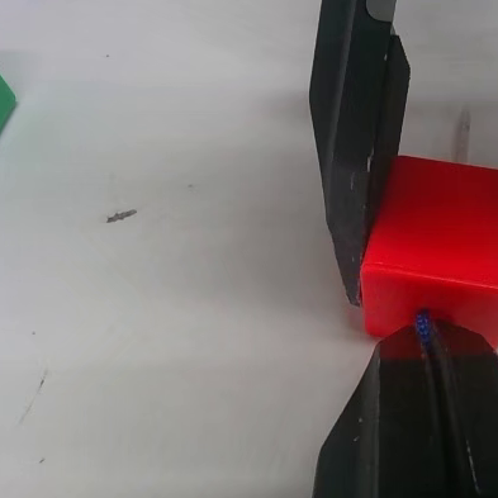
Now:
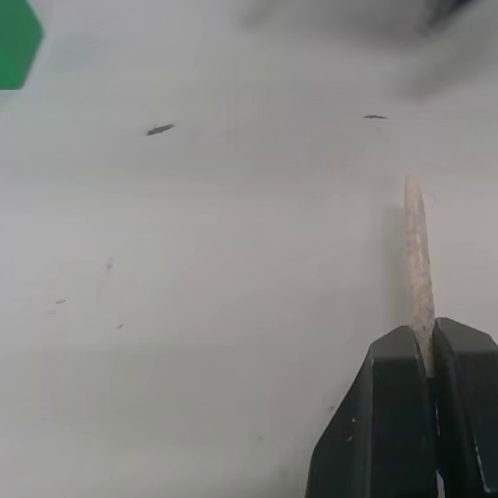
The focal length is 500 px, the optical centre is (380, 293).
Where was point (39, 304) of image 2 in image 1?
out of view
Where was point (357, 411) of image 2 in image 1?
on the gripper
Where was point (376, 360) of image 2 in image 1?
on the gripper
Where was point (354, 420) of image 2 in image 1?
on the gripper
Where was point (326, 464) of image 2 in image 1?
on the gripper
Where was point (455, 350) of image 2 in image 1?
on the gripper
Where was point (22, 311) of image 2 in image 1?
out of view
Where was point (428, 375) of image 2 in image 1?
on the gripper
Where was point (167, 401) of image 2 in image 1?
out of view
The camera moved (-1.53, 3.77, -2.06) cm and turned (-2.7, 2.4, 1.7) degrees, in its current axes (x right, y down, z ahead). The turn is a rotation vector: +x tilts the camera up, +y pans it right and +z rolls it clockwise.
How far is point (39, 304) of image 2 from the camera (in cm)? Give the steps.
In image 1: out of view, so can't triangulate
Depth by eye ~ 11.4 cm
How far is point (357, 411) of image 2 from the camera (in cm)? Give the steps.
In image 1: it moves with the camera, so can't triangulate
Depth by eye ~ 7.1 cm
